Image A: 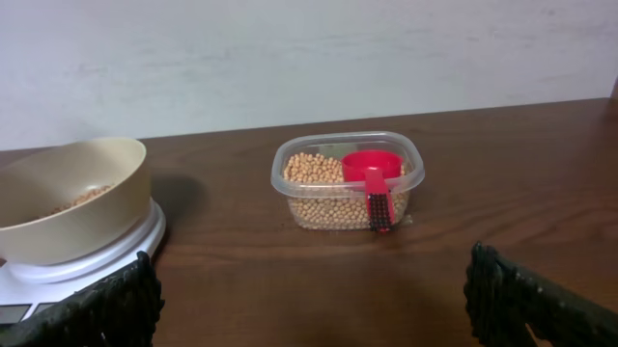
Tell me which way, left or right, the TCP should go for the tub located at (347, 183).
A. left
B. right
B
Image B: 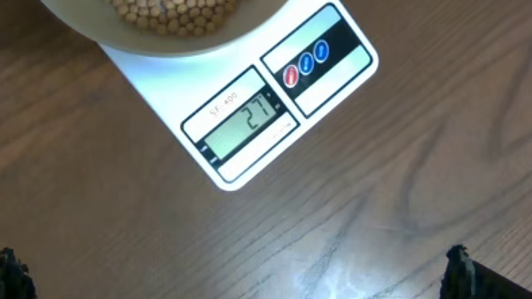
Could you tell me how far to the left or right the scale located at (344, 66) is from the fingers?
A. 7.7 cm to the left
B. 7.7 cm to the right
B
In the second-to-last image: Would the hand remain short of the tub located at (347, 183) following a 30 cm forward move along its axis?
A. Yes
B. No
B
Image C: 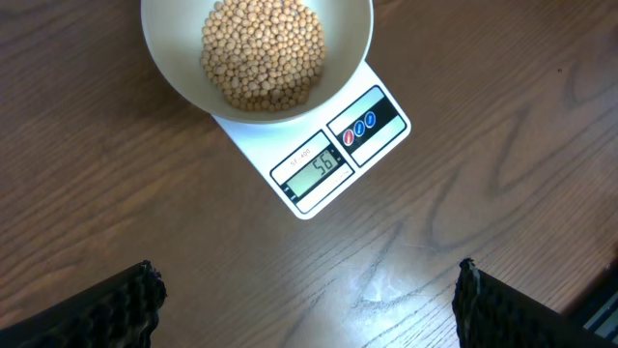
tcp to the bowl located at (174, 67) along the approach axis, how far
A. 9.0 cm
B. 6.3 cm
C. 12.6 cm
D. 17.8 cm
D
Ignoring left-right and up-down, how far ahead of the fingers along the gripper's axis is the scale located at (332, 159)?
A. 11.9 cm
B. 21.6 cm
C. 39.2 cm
B
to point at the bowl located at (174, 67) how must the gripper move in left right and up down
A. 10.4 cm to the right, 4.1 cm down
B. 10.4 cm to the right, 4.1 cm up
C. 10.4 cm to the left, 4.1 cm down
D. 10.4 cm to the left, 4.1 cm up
D
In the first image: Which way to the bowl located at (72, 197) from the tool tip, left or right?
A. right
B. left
B
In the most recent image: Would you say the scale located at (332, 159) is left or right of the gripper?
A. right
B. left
A
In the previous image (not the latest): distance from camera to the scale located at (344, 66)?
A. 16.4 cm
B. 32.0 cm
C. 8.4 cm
B
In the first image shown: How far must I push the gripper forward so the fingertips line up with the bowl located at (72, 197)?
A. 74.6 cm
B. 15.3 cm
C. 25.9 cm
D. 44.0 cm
C
